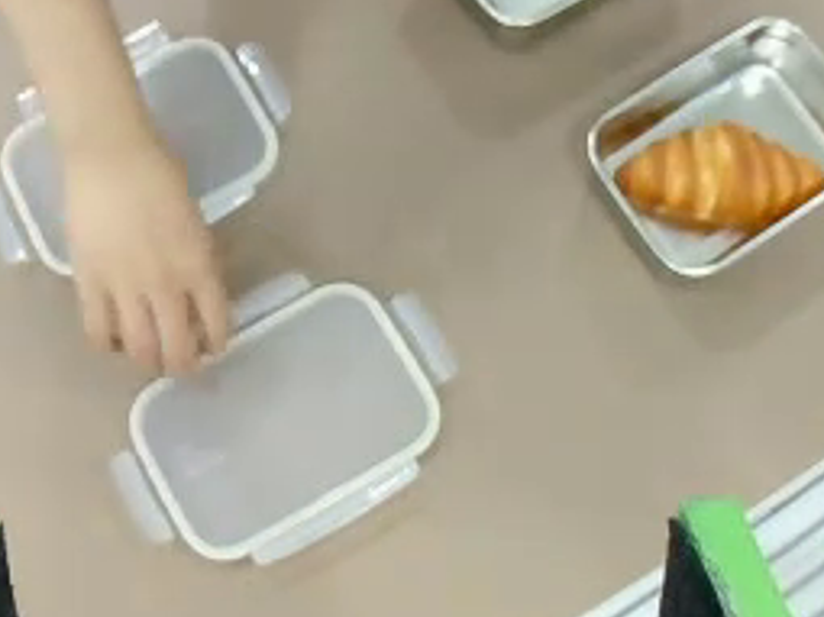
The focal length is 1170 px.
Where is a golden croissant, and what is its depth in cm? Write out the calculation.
Pixel: (706, 179)
Endpoints: (718, 232), (725, 125)
Apparent span = √((725 − 718)² + (232 − 125)²) = 107 px
Real span ≈ 7.2 cm
Depth = focal length × real span ÷ apparent span = 1170 × 7.2 ÷ 107 = 78.7 cm
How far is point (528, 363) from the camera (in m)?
0.76
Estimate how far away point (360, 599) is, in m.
0.72
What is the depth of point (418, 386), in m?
0.76
